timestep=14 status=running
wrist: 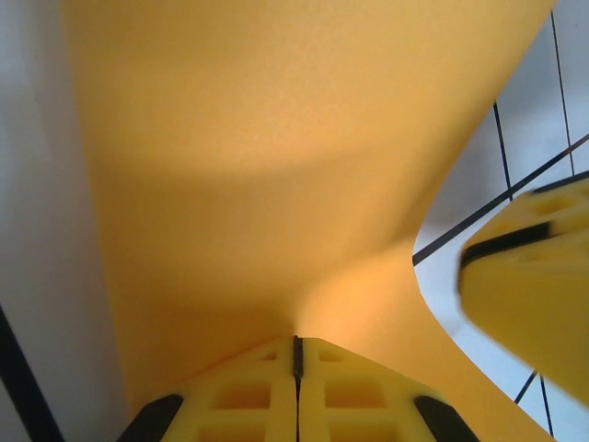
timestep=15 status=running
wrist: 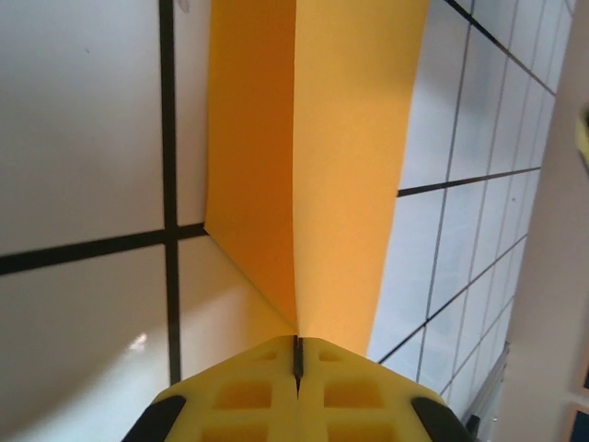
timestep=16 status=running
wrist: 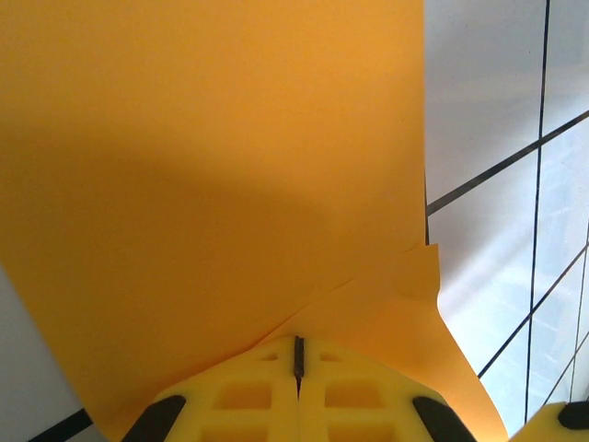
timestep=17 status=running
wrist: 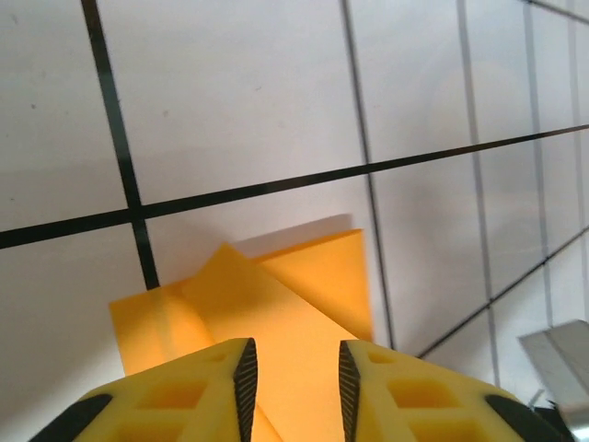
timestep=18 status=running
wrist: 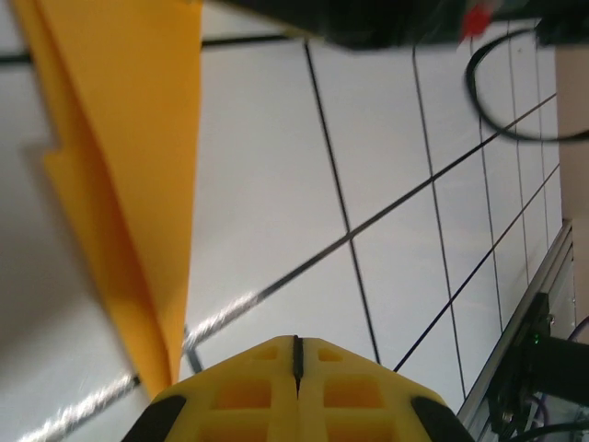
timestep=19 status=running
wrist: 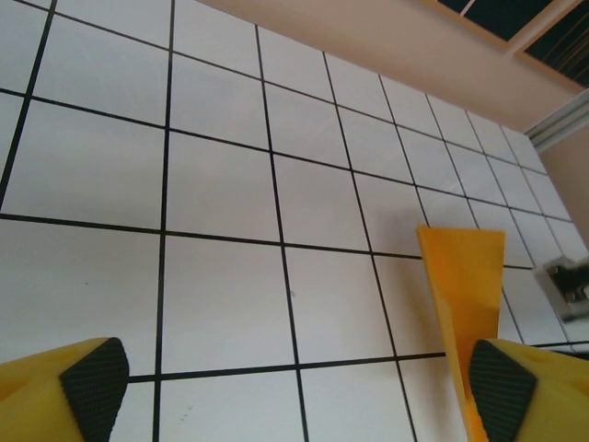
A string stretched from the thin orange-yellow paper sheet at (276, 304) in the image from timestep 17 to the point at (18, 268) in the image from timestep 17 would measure 74 mm.
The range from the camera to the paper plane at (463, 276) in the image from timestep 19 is 307 mm.
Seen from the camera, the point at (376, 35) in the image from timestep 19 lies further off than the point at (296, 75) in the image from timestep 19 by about 68 mm.
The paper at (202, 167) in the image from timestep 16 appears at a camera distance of 71 mm.
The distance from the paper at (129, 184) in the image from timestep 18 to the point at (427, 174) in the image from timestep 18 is 200 mm.
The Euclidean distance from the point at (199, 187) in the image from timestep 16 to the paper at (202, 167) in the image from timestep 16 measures 4 mm.
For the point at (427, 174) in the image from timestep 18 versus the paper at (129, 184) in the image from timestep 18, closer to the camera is the paper at (129, 184) in the image from timestep 18.
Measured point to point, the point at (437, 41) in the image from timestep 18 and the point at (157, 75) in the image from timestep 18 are 86 mm apart.
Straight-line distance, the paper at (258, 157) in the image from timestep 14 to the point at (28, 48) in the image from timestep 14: 49 mm.
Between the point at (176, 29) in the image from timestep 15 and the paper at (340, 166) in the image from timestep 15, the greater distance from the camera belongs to the paper at (340, 166) in the image from timestep 15.
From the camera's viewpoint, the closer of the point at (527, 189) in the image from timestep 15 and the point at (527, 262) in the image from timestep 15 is the point at (527, 189) in the image from timestep 15.
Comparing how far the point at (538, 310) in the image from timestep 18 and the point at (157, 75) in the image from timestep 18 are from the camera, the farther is the point at (538, 310) in the image from timestep 18.
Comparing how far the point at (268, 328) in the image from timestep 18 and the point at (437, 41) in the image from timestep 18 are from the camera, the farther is the point at (268, 328) in the image from timestep 18.
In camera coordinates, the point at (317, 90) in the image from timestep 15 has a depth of 119 mm.
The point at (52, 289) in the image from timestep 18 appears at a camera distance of 103 mm.
